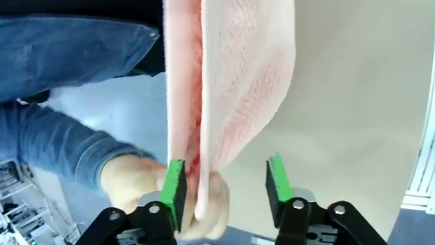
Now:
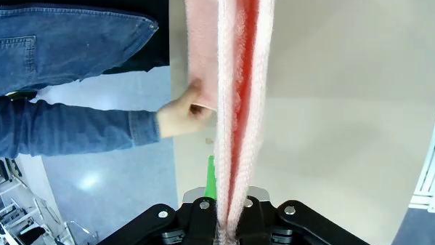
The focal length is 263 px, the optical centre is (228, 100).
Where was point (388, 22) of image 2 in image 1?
[372, 17]
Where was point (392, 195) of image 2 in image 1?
[383, 193]
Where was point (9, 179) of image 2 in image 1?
[21, 180]
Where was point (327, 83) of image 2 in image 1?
[312, 79]
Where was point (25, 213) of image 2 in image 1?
[36, 213]
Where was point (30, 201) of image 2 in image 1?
[41, 202]
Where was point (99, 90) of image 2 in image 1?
[110, 93]
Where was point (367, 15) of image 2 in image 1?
[351, 12]
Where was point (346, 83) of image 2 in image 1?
[331, 79]
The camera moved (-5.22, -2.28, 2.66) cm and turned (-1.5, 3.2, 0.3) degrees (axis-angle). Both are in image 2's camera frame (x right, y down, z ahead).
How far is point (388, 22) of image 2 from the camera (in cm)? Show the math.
In image 1: (372, 17)
Lens distortion: too large to triangulate
Depth by eye ≈ 41.0 cm
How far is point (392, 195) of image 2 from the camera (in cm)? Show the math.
In image 1: (383, 193)
Lens distortion: too large to triangulate
Depth by eye ≈ 48.3 cm
